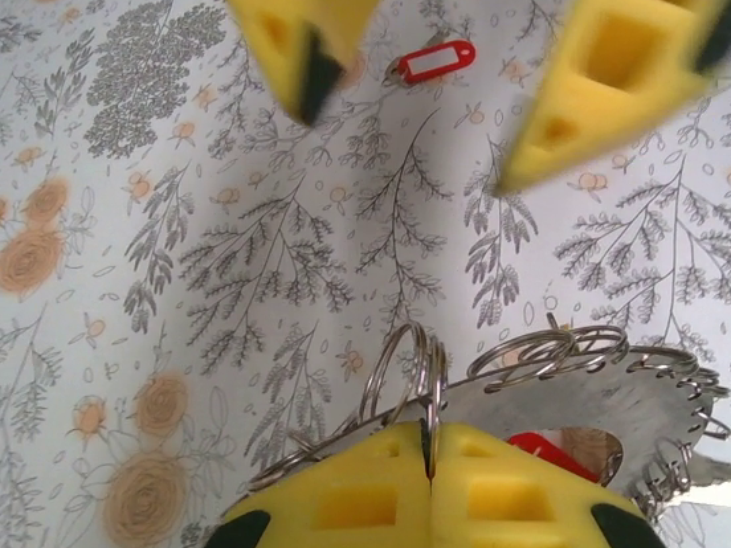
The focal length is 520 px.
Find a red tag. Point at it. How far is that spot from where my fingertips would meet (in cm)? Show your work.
Where the fingertips would meet: at (430, 450), depth ~ 9.4 cm
Red tag: at (429, 62), depth ~ 31.1 cm
Ahead = object depth - fingertip depth = 31.1 - 9.4 = 21.7 cm
Right of the fingertips ~ 0.4 cm
Down from the fingertips ~ -15.4 cm
Distance = sqrt(ahead**2 + right**2 + down**2) = sqrt(21.7**2 + 0.4**2 + (-15.4)**2) = 26.6 cm
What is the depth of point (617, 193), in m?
0.26
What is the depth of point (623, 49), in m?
0.08
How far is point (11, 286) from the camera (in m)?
0.30
